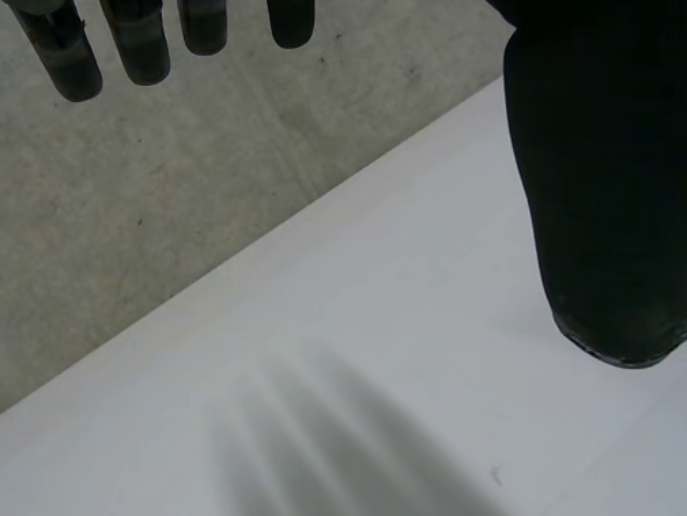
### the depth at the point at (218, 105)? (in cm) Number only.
65.0

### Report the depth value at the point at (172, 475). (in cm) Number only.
37.2

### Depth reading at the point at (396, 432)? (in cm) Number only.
29.5

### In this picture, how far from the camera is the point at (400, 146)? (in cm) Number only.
75.1

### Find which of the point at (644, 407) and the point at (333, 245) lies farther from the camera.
point at (333, 245)

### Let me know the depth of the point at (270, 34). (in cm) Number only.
66.2

